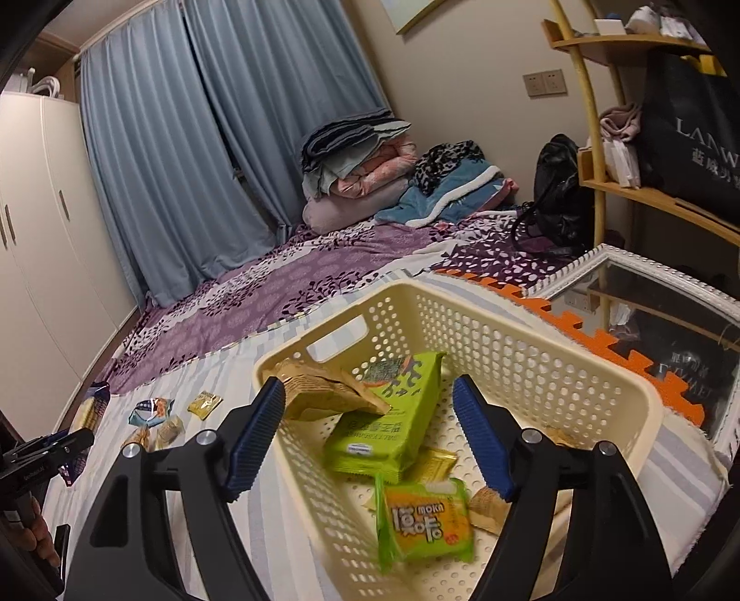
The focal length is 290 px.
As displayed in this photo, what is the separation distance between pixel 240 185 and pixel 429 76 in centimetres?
112.3

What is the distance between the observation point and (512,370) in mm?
207

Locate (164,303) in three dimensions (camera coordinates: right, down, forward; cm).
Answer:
(-120.8, -0.9, 136.9)

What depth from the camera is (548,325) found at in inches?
12.21

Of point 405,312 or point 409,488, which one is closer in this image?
point 409,488

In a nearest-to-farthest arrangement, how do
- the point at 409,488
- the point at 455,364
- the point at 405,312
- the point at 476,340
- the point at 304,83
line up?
1. the point at 409,488
2. the point at 476,340
3. the point at 455,364
4. the point at 405,312
5. the point at 304,83

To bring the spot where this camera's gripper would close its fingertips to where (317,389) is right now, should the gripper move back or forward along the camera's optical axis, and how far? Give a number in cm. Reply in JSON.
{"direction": "forward", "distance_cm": 8.8}

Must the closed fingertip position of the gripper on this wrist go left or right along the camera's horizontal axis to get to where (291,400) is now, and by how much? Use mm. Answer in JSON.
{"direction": "left", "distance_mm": 60}

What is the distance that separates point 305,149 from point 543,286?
115.0cm

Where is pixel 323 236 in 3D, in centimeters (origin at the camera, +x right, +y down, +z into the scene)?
(-22.8, -34.9, 140.2)

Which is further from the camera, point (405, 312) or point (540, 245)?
point (540, 245)

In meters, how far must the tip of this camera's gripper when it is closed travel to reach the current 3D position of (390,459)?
0.104

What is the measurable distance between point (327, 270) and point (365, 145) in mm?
650

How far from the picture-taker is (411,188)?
1264 mm

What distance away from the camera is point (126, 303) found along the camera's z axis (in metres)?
1.187

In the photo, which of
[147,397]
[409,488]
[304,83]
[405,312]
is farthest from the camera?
[304,83]

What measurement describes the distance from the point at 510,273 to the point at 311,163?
3.277ft

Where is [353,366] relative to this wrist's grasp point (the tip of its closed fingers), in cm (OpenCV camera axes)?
(-1.9, 3.2, 18.4)

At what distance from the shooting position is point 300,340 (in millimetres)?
281

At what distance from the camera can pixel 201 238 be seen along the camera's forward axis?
1388 millimetres

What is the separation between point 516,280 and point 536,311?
0.287m

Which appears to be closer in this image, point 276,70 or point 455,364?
point 455,364

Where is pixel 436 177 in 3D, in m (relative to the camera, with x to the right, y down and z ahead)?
(0.287, -0.539, 1.100)

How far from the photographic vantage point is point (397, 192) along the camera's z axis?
130.5 centimetres

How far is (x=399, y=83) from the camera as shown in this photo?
1292 mm

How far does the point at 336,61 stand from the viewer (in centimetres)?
124.4

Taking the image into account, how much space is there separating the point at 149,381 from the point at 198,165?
1140mm
